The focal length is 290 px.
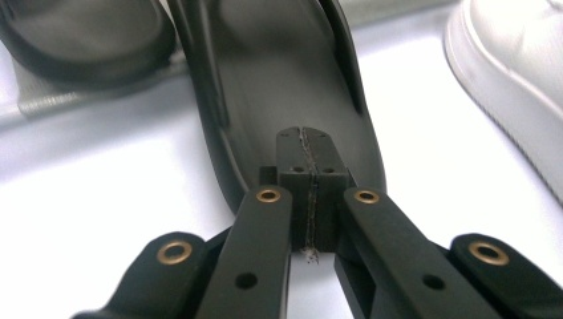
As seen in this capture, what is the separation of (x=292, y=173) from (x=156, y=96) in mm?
146

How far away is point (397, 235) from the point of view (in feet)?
0.205

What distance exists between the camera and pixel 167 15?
0.620 ft

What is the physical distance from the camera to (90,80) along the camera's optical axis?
152 mm

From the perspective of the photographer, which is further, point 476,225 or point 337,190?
point 476,225

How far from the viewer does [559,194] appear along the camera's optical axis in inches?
6.90

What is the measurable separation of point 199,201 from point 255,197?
0.085m

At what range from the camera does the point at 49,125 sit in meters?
0.168

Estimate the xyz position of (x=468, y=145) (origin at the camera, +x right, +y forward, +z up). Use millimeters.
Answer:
(129, 198, 10)

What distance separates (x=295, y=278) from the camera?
135mm

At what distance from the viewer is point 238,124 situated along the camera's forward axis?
157mm

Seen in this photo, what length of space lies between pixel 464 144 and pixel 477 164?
0.017m

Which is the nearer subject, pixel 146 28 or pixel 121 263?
pixel 121 263

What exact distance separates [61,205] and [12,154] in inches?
1.80

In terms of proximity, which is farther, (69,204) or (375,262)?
(69,204)

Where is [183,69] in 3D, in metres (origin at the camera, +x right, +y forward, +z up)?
(-0.068, 0.201, 0.063)

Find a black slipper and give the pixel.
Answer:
[279,87]

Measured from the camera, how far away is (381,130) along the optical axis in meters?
0.196
